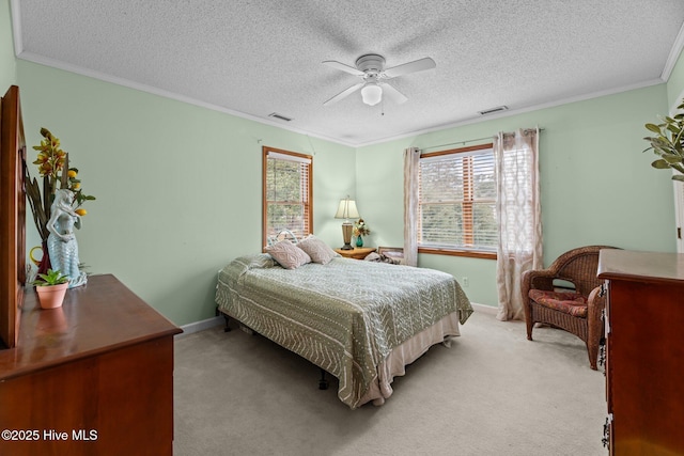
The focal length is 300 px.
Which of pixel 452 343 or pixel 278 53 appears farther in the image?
pixel 452 343

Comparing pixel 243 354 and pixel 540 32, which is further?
pixel 243 354

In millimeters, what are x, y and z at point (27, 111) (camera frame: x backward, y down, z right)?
(-2441, -951, -2571)

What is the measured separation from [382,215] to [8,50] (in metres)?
4.36

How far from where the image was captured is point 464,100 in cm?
345

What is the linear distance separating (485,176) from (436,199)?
75 cm

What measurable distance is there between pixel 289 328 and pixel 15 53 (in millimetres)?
2944

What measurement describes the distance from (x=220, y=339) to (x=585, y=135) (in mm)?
4613

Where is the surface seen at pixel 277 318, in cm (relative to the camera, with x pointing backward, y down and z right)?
(-260, 79, -56)

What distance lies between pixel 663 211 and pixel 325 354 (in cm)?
353

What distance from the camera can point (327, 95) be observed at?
10.9 feet

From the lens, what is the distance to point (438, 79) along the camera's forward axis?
290cm

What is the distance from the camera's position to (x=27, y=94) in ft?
8.02

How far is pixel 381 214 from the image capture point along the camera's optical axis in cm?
514

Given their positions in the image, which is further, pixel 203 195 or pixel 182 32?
pixel 203 195

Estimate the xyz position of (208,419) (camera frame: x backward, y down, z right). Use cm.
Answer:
(-196, 126, -87)

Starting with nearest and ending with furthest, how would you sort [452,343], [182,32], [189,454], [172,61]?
[189,454], [182,32], [172,61], [452,343]

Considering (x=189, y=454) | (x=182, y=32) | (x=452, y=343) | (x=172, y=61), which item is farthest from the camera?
(x=452, y=343)

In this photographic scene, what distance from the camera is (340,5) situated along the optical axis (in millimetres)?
1896

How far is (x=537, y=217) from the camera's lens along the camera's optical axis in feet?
11.7

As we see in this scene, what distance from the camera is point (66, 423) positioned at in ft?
2.67

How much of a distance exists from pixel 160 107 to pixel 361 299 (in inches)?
114

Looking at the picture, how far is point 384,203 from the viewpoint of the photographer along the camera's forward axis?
5.09 meters
